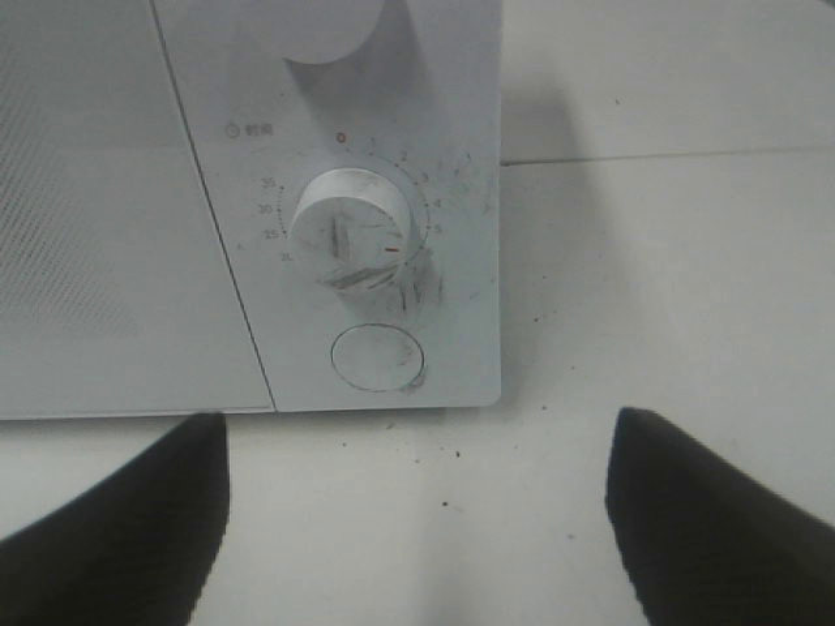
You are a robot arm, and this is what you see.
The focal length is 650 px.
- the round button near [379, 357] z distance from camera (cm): 25
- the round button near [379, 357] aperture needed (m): 0.03
